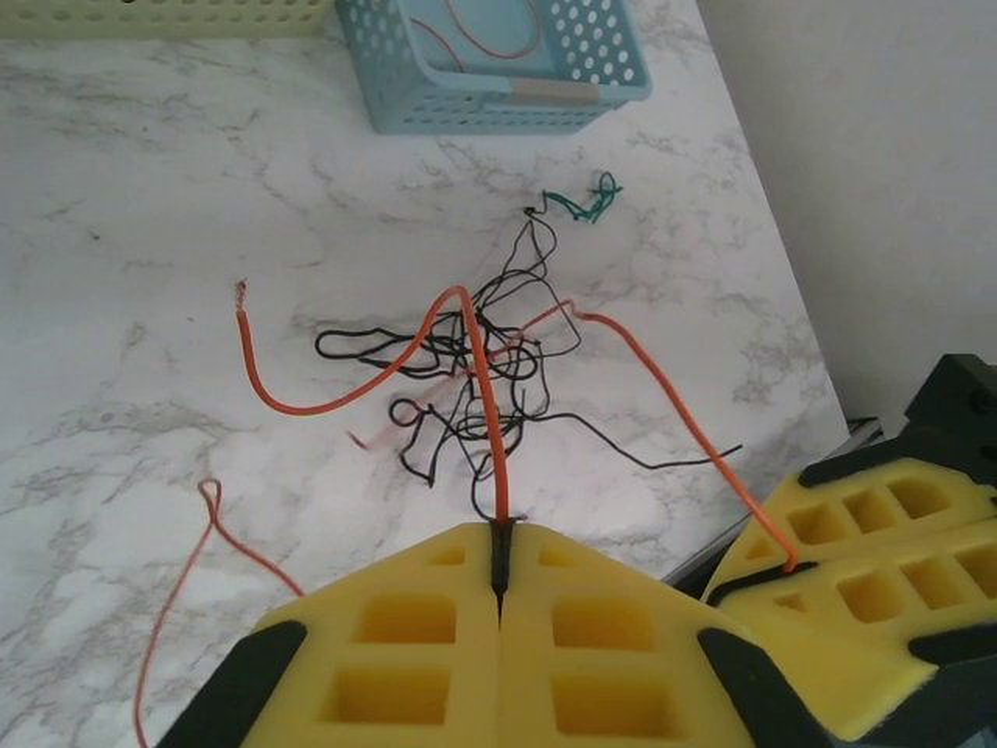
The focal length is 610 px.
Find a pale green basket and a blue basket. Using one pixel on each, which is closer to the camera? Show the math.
Pale green basket: at (265, 22), depth ≈ 36.7 cm
Blue basket: at (586, 69), depth ≈ 49.8 cm
Comparison: 36.7 < 49.8
Closer: pale green basket
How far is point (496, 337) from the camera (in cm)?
43.7
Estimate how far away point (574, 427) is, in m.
0.459
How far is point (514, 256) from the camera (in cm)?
46.1
